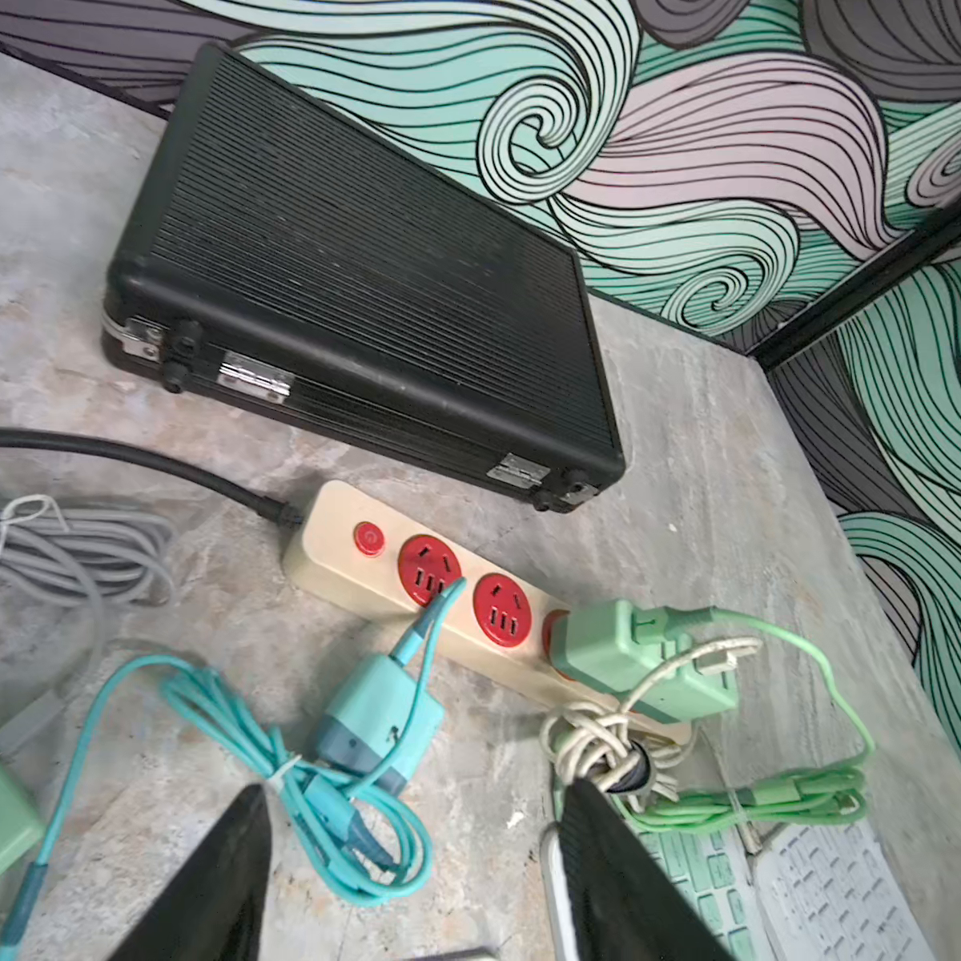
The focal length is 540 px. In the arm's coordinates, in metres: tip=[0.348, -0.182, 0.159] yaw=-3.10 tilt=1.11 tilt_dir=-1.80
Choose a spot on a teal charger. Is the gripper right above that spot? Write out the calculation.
Teal charger: pixel (378, 725)
Spot straight below the gripper: (234, 835)
Gap right in the picture ≈ 0.046 m
Gap up in the picture ≈ 0.036 m
Picture right, in the arm's axes = (cos(yaw), sin(yaw)) = (cos(-3.10), sin(-3.10)) = (-0.999, -0.042)
Picture up, in the arm's axes = (-sin(yaw), cos(yaw)) = (0.042, -0.999)
Move = gap right × picture right + gap up × picture up = 0.046 × (-0.999, -0.042) + 0.036 × (0.042, -0.999) = (-0.044, -0.038) m
Goal = tip + move = (0.348, -0.182) + (-0.044, -0.038) = (0.304, -0.220) m
Distance to move = √((-0.044)² + (-0.038)²) = 0.058 m
Lined up (within 0.02 m)? 0.058 ≥ 0.02, so no
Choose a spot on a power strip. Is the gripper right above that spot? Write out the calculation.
Power strip: pixel (334, 541)
Spot straight below the gripper: (234, 835)
Gap right in the picture ≈ 0.021 m
Gap up in the picture ≈ 0.109 m
Picture right, in the arm's axes = (cos(yaw), sin(yaw)) = (cos(-3.10), sin(-3.10)) = (-0.999, -0.042)
Picture up, in the arm's axes = (-sin(yaw), cos(yaw)) = (0.042, -0.999)
Move = gap right × picture right + gap up × picture up = 0.021 × (-0.999, -0.042) + 0.109 × (0.042, -0.999) = (-0.016, -0.110) m
Goal = tip + move = (0.348, -0.182) + (-0.016, -0.110) = (0.332, -0.292) m
Distance to move = √((-0.016)² + (-0.110)²) = 0.111 m
Lined up (within 0.02 m)? 0.111 ≥ 0.02, so no
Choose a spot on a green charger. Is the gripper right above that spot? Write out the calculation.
Green charger: pixel (616, 659)
Spot straight below the gripper: (234, 835)
Gap right in the picture ≈ 0.147 m
Gap up in the picture ≈ 0.064 m
Picture right, in the arm's axes = (cos(yaw), sin(yaw)) = (cos(-3.10), sin(-3.10)) = (-0.999, -0.042)
Picture up, in the arm's axes = (-sin(yaw), cos(yaw)) = (0.042, -0.999)
Move = gap right × picture right + gap up × picture up = 0.147 × (-0.999, -0.042) + 0.064 × (0.042, -0.999) = (-0.144, -0.070) m
Goal = tip + move = (0.348, -0.182) + (-0.144, -0.070) = (0.204, -0.252) m
Distance to move = √((-0.144)² + (-0.070)²) = 0.160 m
Lined up (within 0.02 m)? 0.160 ≥ 0.02, so no
